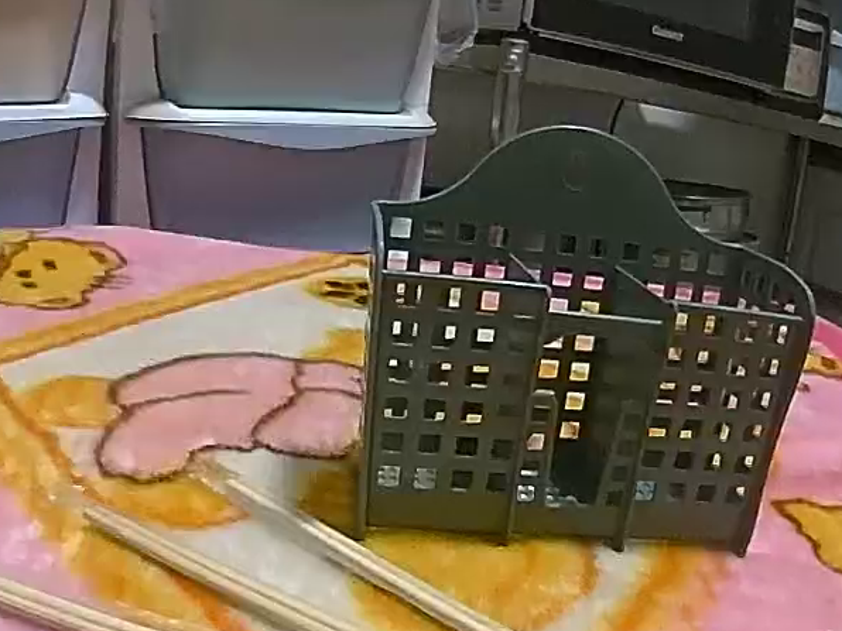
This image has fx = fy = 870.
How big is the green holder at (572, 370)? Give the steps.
Actual span ≈ 17.6 cm
Edges: (573, 540), (602, 134)
Span in pixels = √((602 − 573)² + (540 − 134)²) = 407 px
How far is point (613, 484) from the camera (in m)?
0.35
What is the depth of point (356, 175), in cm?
92.3
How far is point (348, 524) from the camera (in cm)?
34.9
